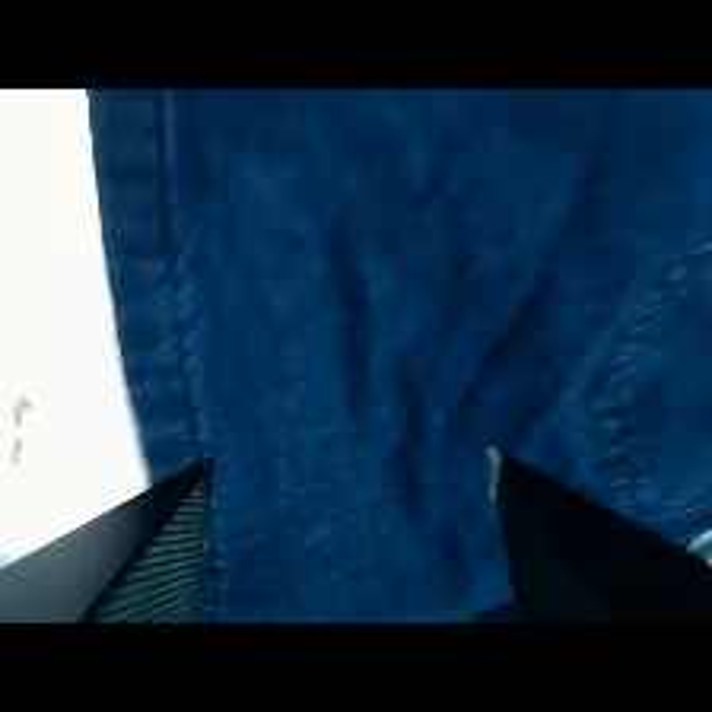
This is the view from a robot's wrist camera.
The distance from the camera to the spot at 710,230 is 27.0 centimetres.
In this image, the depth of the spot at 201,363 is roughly 23.9 centimetres.
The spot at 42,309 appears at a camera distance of 21.4 centimetres.
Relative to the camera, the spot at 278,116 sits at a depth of 22.1 centimetres.
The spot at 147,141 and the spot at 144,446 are 9.1 centimetres apart.
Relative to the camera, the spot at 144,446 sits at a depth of 23.6 centimetres.
